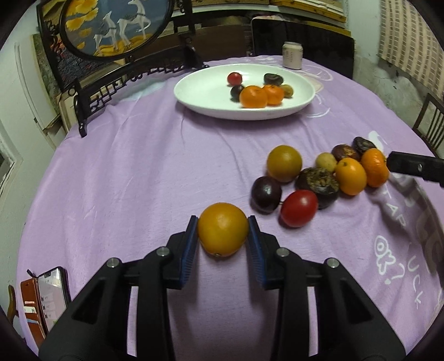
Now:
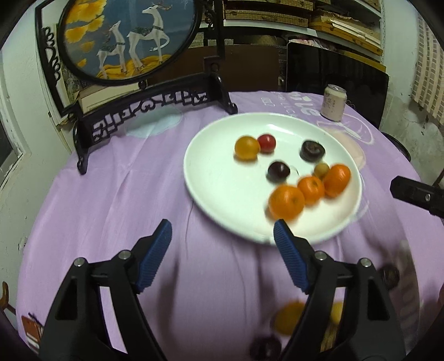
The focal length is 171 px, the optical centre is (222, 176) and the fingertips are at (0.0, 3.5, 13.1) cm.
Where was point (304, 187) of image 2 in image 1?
[267, 89]
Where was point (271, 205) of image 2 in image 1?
[242, 100]
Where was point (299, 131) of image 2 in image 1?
[260, 71]
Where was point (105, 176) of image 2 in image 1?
[106, 127]
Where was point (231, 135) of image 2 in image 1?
[206, 80]
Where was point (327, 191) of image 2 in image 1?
[286, 95]
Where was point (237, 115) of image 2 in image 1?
[210, 67]
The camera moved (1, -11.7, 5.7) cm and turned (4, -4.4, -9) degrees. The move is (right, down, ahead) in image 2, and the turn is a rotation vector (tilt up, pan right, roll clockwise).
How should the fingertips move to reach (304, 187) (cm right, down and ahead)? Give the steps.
Match in image 1: (267, 89)
Lens distortion: too large to triangulate
Depth ≈ 18.1 cm
Right of the camera ≈ 9.6 cm
Down from the camera ≈ 1.2 cm
Offset = (right, down, depth) - fingertips = (9.6, 1.2, 18.1) - (0.0, 3.5, 13.1) = (9.6, -2.3, 5.0) cm
Would closing now pinch that exact spot? no
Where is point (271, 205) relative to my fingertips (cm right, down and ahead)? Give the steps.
Match in image 1: (242, 100)
Lens distortion: too large to triangulate
Depth ≈ 16.9 cm
Right of the camera ≈ 5.1 cm
Down from the camera ≈ 3.0 cm
Offset = (right, down, depth) - fingertips = (5.1, 3.0, 16.9) - (0.0, 3.5, 13.1) = (5.1, -0.5, 3.8) cm
Would closing now pinch that exact spot? no
